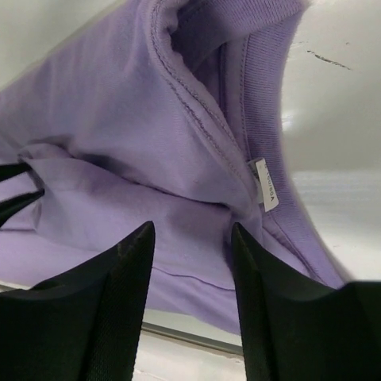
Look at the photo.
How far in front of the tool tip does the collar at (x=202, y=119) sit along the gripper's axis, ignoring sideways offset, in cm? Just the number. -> 2.3
